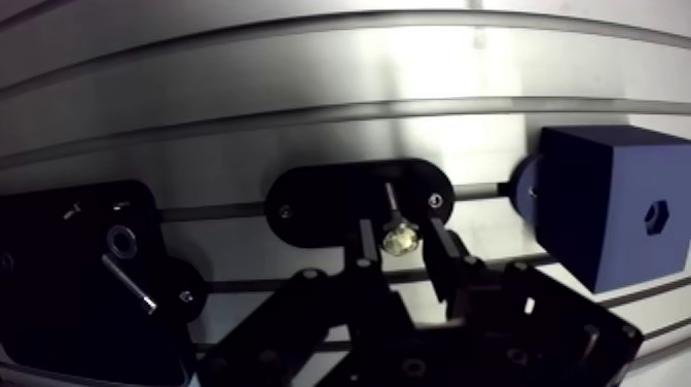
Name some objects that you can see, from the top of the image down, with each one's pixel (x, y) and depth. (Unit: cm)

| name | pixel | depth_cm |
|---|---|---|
| small metal screw | [435, 201] | 21.1 |
| blue box | [614, 202] | 14.5 |
| metal washer | [115, 231] | 22.0 |
| silver bolt | [402, 240] | 17.4 |
| silver bolt | [146, 302] | 22.4 |

